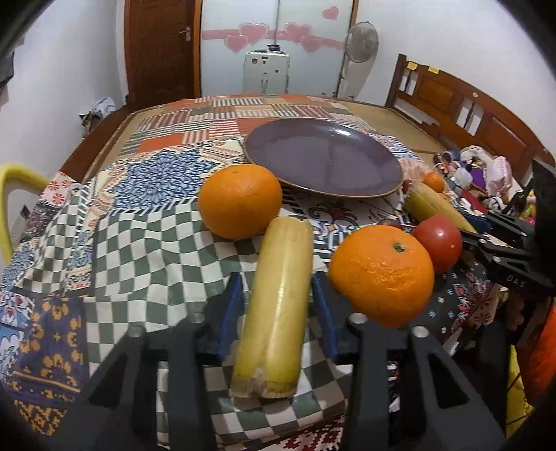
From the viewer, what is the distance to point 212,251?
0.506 feet

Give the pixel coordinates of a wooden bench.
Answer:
(469,111)

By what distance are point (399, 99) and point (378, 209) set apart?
1.712m

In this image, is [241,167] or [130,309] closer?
[130,309]

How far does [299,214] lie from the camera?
7.41 inches

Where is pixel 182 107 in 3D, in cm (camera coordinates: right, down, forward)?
(-51.4, -62.7, 93.6)

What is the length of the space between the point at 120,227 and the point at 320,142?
26.3cm

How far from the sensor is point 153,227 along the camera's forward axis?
166mm

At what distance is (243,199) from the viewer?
13.5 centimetres

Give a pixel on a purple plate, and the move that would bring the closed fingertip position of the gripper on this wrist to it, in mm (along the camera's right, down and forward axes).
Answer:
[323, 163], offset (53, -106, 111)

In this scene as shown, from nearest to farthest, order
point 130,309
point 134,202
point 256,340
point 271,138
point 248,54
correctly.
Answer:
point 256,340, point 130,309, point 134,202, point 271,138, point 248,54

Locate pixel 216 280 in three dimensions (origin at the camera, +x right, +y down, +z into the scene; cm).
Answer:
(-4.3, 3.9, 13.9)

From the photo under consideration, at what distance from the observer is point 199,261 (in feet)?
0.490

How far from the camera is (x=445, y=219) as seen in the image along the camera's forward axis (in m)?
0.137

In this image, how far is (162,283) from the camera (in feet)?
0.428

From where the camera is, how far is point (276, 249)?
4.72 inches

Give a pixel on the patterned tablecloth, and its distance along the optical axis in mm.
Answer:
(146, 243), 146 mm

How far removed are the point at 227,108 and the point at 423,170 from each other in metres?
0.951

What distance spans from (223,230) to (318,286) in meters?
0.076

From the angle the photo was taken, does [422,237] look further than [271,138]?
No
